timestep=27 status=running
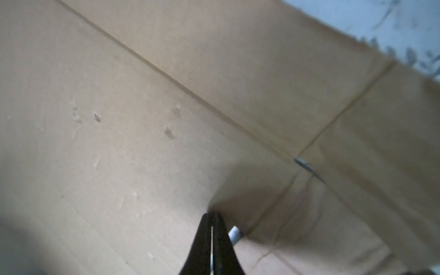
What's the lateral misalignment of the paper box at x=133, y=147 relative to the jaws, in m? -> Left by 0.057 m
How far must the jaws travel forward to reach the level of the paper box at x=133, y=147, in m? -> 0.037 m
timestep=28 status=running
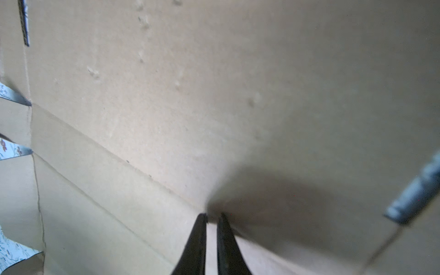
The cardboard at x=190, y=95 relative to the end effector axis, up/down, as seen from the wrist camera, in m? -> Up by 0.067 m
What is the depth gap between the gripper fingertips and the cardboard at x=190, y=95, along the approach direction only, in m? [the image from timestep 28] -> 0.023 m
